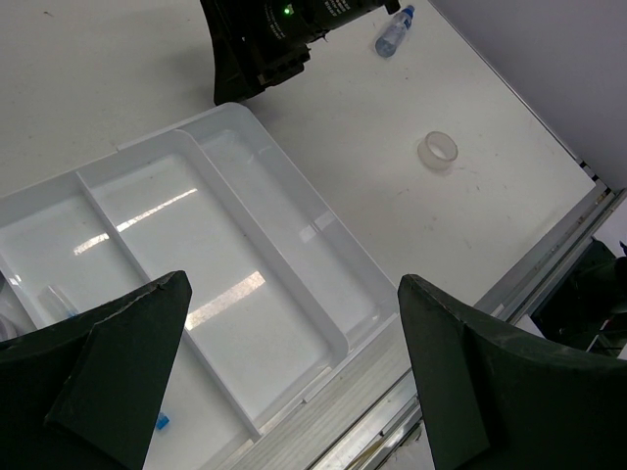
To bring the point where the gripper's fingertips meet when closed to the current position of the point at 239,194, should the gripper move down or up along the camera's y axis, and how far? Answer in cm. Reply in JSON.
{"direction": "up", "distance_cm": 6.3}

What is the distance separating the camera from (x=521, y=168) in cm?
56.9

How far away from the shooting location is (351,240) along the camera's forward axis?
37.6 centimetres

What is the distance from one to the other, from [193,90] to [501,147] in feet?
1.459

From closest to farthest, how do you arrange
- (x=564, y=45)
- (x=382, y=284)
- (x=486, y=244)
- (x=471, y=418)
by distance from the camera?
1. (x=471, y=418)
2. (x=382, y=284)
3. (x=486, y=244)
4. (x=564, y=45)

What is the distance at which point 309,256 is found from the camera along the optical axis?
39.3cm

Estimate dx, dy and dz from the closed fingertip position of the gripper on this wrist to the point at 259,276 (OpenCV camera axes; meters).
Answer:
(-0.039, 0.019, 0.217)

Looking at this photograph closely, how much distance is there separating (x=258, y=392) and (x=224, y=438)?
43 millimetres

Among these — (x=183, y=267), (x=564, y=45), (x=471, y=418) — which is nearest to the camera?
(x=471, y=418)

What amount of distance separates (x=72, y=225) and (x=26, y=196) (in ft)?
0.132

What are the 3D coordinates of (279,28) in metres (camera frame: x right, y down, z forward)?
(-0.023, -0.182, 0.330)

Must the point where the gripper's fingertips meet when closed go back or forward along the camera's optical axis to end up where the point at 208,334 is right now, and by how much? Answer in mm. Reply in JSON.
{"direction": "forward", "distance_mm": 181}

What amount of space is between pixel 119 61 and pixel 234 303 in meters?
0.300

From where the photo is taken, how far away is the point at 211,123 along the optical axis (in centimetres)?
39.3

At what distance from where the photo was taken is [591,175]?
2.135ft

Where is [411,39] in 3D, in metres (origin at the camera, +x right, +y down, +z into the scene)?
(0.171, -0.322, 0.616)

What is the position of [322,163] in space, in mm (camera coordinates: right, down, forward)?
(20, -89, 453)

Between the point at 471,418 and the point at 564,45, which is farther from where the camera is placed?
the point at 564,45

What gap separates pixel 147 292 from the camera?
11.7 cm

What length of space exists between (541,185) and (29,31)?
26.65 inches

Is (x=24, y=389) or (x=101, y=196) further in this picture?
(x=101, y=196)

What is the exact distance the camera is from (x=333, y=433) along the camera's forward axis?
33.3 cm

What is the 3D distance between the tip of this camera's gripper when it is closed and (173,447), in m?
0.219

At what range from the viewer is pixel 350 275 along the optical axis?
0.396m

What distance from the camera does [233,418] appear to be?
309 mm

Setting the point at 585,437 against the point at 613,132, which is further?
the point at 613,132

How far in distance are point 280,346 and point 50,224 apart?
224 millimetres
